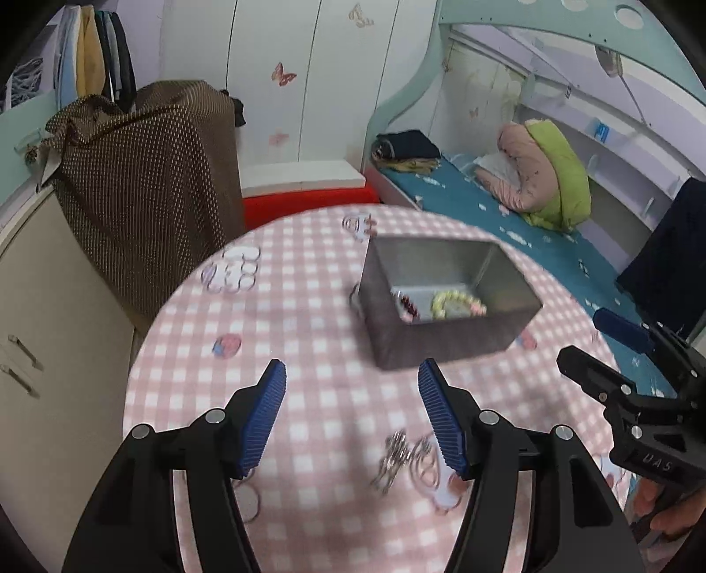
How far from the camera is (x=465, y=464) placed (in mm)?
61

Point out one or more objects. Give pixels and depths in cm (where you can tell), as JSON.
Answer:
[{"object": "pale green bead bracelet", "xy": [456, 304]}, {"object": "grey metal tin", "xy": [445, 342], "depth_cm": 19.8}, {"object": "round pink-checked table", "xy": [309, 397], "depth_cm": 19.3}]

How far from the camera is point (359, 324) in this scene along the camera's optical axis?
249 mm

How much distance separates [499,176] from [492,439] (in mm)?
1594

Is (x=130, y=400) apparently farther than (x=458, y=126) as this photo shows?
No

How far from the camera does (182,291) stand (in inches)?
9.56

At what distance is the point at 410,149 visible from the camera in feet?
4.123

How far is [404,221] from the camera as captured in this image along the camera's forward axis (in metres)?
0.388

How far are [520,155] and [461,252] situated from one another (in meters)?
1.368

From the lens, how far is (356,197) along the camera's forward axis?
50.03 inches

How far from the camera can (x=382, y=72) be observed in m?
1.099

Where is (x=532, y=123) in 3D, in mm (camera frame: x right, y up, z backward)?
(995, 962, -1054)

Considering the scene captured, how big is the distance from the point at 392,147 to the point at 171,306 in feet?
4.271

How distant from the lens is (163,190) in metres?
0.518

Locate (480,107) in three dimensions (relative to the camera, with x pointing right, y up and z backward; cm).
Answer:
(85.4, 127.5, -138.3)

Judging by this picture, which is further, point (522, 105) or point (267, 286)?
point (522, 105)

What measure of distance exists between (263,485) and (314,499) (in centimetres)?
3.5

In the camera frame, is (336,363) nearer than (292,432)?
No
